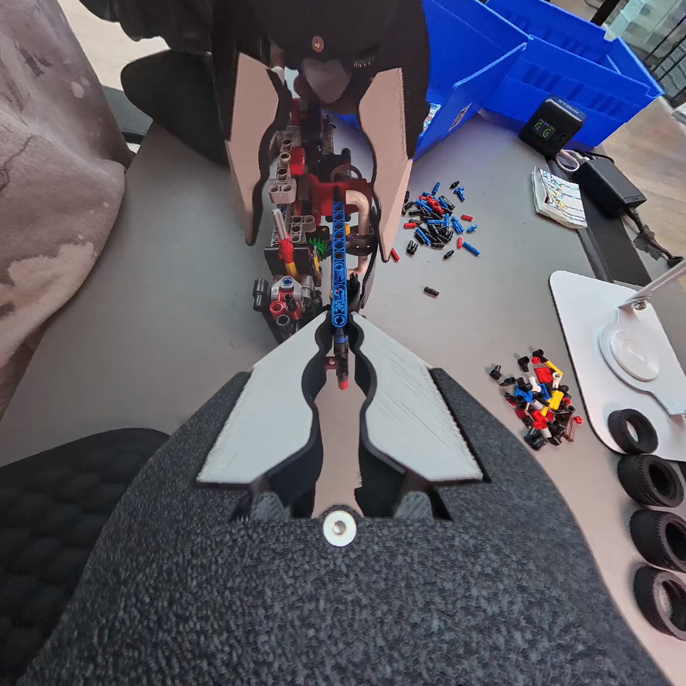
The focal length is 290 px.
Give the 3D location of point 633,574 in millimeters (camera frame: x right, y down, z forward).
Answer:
(241, 192, 239)

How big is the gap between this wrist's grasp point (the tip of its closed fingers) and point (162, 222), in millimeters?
223

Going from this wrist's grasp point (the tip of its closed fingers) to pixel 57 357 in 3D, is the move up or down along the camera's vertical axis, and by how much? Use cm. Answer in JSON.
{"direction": "down", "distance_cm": 2.5}

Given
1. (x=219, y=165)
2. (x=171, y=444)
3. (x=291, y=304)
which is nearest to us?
(x=171, y=444)

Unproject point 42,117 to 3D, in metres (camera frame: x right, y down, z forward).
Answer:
(-0.203, -0.153, 0.194)

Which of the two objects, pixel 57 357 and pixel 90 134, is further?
pixel 90 134

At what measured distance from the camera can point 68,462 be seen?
164 mm

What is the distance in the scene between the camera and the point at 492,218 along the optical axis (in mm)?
396

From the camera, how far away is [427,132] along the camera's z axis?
33.8 centimetres

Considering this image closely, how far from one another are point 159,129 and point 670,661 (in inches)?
25.73

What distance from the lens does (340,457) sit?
221 mm

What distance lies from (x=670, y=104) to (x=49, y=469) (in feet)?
19.23

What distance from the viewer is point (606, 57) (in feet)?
1.92

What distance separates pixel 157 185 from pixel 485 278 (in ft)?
1.19

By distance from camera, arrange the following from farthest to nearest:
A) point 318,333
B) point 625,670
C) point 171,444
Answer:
point 318,333, point 171,444, point 625,670

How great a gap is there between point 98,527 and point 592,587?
0.21 m

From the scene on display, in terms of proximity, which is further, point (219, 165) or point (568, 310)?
point (568, 310)

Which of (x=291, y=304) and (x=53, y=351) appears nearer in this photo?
(x=291, y=304)

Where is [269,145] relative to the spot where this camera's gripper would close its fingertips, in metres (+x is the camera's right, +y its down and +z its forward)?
(-0.046, -0.108, 0.026)

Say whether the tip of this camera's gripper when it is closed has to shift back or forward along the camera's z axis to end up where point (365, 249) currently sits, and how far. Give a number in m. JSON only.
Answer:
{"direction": "forward", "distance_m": 0.038}

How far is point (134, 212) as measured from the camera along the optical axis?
0.861ft

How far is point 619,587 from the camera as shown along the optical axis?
231 millimetres

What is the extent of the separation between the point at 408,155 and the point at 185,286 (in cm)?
19.9

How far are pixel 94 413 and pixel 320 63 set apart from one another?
0.841ft

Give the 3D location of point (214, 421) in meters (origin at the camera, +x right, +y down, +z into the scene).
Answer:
(-0.034, 0.021, 0.077)

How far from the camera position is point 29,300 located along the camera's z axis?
0.20 meters

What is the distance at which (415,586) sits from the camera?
45mm
